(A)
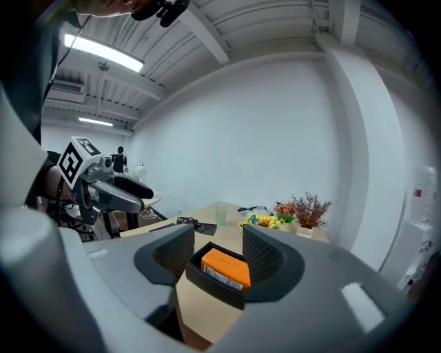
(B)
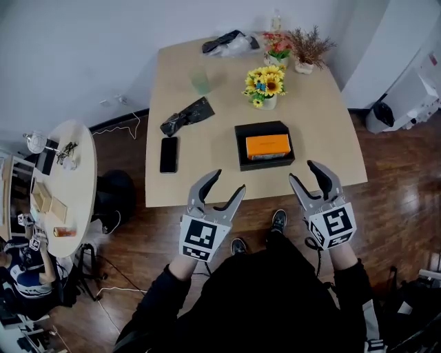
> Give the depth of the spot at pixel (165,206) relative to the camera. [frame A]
196 centimetres
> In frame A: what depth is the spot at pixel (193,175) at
151 centimetres
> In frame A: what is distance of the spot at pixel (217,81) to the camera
127 centimetres
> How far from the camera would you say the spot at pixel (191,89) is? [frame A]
156 centimetres
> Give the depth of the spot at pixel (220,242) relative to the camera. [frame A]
48 centimetres
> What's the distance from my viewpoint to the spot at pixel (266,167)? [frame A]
98 centimetres
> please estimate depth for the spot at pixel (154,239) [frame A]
6 centimetres
